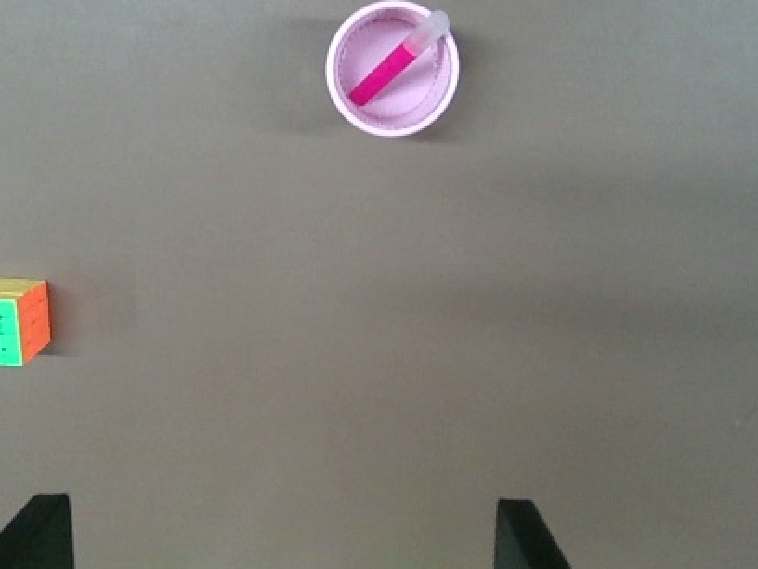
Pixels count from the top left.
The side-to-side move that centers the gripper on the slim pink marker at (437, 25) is 8.1 centimetres to the right.
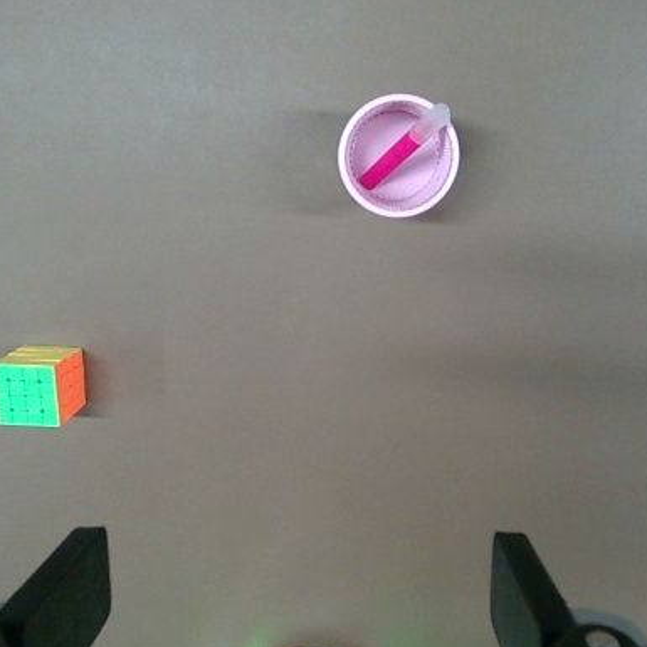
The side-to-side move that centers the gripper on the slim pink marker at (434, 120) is 7.7 centimetres to the right.
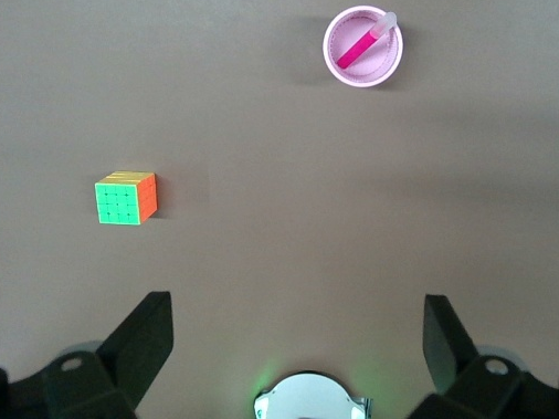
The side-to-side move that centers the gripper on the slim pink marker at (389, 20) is 8.1 centimetres to the right.
